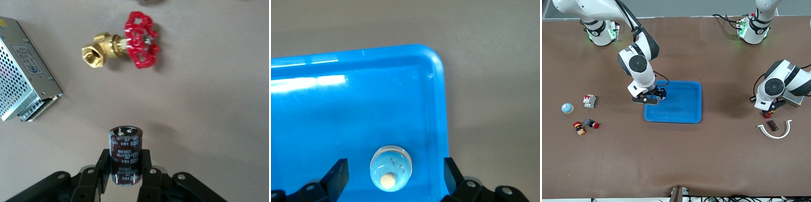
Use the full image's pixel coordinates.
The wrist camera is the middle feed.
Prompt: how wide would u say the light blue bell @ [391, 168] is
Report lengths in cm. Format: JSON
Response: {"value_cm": 6.1}

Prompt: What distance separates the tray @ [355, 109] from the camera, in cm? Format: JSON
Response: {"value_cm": 24.5}

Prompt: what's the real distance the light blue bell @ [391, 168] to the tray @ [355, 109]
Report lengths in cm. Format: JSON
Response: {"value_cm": 9.9}

